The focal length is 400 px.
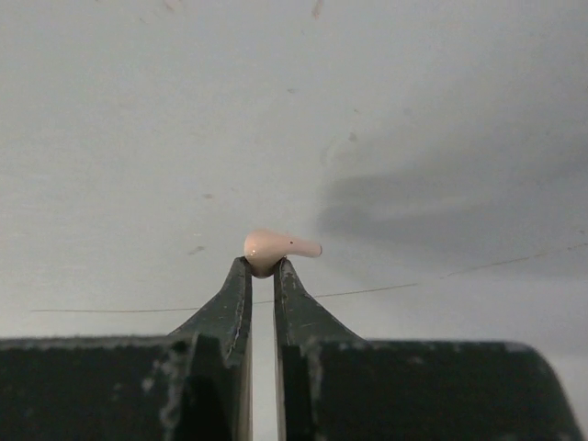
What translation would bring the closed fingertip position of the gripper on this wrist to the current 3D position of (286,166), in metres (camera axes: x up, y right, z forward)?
(0.040, 0.007, 0.014)

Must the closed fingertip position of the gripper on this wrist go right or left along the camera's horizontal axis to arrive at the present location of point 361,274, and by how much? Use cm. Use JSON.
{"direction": "right", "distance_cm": 4.1}

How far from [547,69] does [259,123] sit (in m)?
0.11

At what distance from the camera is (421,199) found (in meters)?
0.17

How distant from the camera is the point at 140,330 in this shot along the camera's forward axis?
0.19 metres

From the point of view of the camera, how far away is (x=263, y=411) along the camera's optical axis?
0.331 feet

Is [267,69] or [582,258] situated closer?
[267,69]

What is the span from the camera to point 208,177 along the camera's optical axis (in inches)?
6.47

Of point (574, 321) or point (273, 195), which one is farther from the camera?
point (574, 321)

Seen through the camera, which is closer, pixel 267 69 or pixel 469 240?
pixel 267 69

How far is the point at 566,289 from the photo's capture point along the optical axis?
18.3cm

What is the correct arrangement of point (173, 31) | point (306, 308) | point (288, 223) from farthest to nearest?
1. point (288, 223)
2. point (173, 31)
3. point (306, 308)

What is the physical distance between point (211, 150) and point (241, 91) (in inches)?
1.03

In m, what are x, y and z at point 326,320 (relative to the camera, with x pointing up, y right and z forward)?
(-0.022, 0.007, 0.088)

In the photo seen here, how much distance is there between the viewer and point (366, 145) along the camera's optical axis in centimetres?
16.1

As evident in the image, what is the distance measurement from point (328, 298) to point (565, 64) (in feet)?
0.43

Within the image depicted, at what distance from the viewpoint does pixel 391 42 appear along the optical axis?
149mm

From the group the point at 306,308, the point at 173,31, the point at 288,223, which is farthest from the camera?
the point at 288,223

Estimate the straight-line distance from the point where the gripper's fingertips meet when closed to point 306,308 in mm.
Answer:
55

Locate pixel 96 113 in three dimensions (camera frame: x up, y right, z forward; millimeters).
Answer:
(44, -80, 155)

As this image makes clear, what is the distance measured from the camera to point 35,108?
0.15 metres

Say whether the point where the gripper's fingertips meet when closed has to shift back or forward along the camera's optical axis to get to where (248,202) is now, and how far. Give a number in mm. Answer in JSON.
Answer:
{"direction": "forward", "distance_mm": 19}

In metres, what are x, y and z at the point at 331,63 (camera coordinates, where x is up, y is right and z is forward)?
(0.059, 0.014, 0.151)

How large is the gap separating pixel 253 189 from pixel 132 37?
0.246 ft

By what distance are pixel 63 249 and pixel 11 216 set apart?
0.03 m

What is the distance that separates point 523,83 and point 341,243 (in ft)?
0.30

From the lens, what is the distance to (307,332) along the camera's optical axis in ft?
0.26
